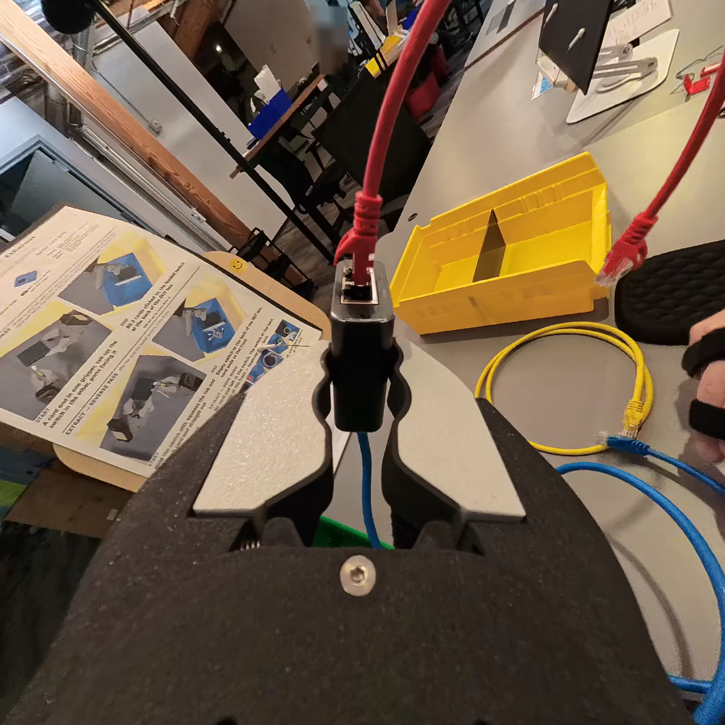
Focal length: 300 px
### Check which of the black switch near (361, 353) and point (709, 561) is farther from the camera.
Looks like point (709, 561).

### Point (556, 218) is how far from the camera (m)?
Close to 0.492 metres.

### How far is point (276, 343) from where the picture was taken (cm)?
Depth: 46.9 centimetres.

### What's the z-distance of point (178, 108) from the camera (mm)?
4366 millimetres, roughly.

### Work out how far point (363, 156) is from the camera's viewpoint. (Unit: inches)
Its depth is about 53.6 inches.

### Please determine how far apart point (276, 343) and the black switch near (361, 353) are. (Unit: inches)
About 15.2 inches, straight-line.

